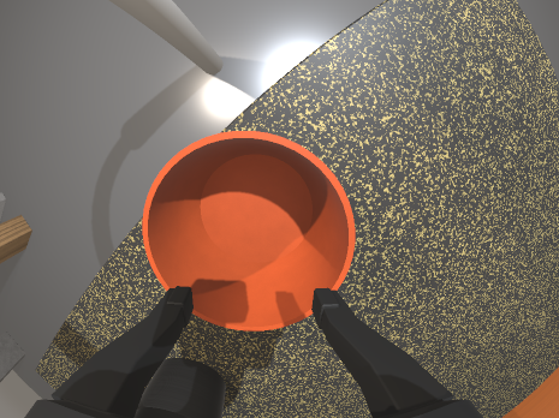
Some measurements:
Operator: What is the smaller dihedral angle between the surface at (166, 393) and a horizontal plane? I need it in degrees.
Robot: 88
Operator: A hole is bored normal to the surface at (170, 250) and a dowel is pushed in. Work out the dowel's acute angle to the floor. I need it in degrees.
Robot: 4
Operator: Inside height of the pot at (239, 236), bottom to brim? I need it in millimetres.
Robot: 74
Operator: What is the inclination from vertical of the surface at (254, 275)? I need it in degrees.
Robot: 18
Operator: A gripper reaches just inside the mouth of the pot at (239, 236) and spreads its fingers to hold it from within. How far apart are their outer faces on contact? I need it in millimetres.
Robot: 124
